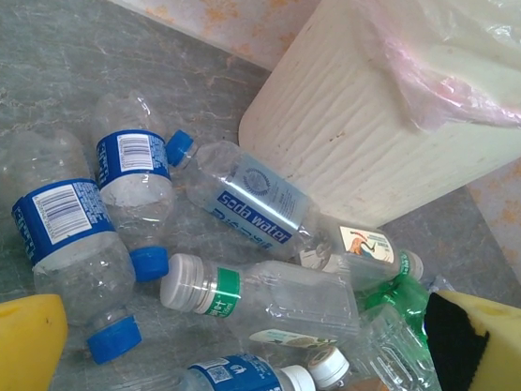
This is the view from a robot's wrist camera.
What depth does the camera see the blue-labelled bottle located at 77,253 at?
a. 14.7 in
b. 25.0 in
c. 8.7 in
c.
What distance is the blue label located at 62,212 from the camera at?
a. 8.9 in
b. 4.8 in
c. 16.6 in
a.
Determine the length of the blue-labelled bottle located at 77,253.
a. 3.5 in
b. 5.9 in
b.
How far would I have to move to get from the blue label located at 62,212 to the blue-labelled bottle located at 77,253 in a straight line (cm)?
2.7 cm.
